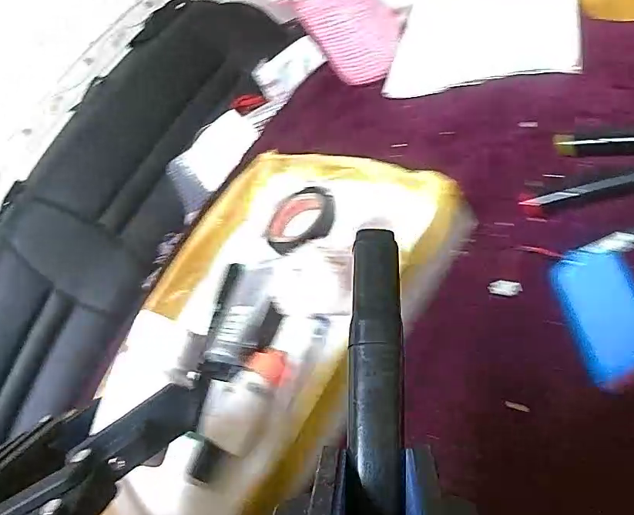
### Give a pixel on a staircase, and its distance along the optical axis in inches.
This image doesn't seem to have a staircase in it.

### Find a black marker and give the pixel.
(373, 376)

